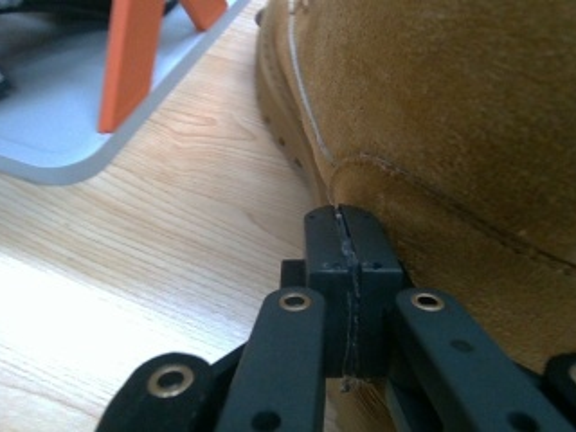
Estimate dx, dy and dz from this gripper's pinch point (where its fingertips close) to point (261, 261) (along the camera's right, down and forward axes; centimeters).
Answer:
(-2.5, 1.4, 6.1)

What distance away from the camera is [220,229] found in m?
0.181

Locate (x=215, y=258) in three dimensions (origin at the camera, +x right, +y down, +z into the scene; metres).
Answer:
(-0.032, 0.018, 0.172)

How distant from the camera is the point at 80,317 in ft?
0.498

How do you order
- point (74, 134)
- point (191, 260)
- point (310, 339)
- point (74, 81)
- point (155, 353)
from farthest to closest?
point (74, 81)
point (74, 134)
point (191, 260)
point (155, 353)
point (310, 339)

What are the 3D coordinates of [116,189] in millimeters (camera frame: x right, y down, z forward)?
(-81, -12, 189)

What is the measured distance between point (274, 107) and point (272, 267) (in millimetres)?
85

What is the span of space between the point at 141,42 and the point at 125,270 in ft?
0.362

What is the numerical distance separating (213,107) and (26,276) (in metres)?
0.129

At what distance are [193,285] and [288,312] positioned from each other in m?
0.105

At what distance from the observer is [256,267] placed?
17.2 centimetres

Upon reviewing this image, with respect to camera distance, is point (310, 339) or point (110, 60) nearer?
point (310, 339)

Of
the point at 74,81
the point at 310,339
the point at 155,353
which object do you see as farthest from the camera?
the point at 74,81

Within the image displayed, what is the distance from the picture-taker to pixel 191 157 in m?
0.206

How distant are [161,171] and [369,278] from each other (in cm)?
15.0

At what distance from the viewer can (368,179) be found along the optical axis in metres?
0.094

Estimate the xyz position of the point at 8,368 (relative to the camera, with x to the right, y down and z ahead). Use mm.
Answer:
(-97, 53, 139)

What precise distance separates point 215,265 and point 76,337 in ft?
0.188

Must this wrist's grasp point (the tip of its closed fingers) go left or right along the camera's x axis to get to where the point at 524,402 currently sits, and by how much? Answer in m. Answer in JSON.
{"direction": "right", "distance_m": 0.016}

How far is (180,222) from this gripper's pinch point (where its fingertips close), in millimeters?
93

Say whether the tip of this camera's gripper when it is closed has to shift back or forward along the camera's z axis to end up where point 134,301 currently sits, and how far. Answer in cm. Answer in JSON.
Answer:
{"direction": "forward", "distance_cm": 4.5}

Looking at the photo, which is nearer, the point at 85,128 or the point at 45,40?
the point at 85,128

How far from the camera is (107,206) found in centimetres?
18.3

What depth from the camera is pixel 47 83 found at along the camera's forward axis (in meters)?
0.215

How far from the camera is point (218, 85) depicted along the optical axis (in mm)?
243

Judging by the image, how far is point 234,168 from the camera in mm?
204

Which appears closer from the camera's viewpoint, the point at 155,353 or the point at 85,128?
the point at 155,353
